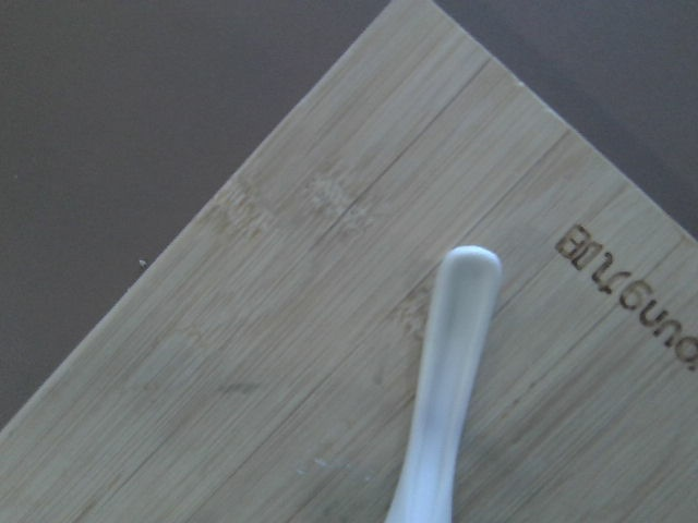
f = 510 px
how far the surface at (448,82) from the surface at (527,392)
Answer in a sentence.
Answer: In the real scene, the surface at (448,82) and the surface at (527,392) are separated by 0.093 meters, point to point.
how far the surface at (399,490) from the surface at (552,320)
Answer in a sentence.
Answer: In the real scene, the surface at (399,490) and the surface at (552,320) are separated by 0.065 meters, point to point.
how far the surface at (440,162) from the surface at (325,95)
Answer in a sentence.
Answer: In the real scene, the surface at (440,162) and the surface at (325,95) are separated by 0.040 meters, point to point.
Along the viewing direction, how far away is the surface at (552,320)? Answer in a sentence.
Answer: The estimated depth of the surface at (552,320) from the camera is 0.146 meters.
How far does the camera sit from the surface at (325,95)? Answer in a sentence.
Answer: The camera is separated from the surface at (325,95) by 0.151 meters.
